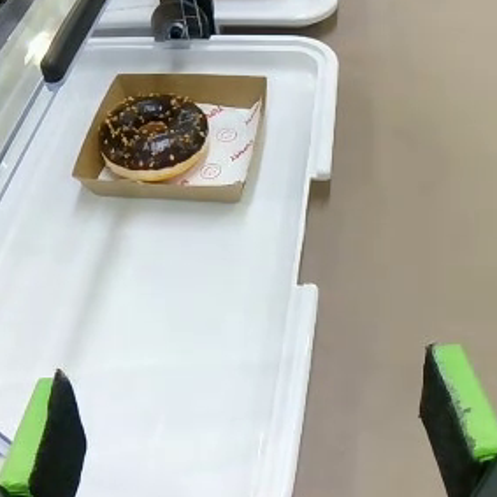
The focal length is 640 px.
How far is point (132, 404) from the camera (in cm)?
39.7
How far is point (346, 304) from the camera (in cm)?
42.8
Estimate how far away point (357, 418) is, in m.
0.37
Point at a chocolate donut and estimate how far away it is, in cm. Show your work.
Pixel: (151, 136)
Endpoints: (100, 138), (206, 138)
Span in the image = 206 - 100 = 106 px
Actual span ≈ 8.8 cm
Distance from the camera = focal length * actual span / span in the image = 640 * 8.8 / 106 = 53.1 cm
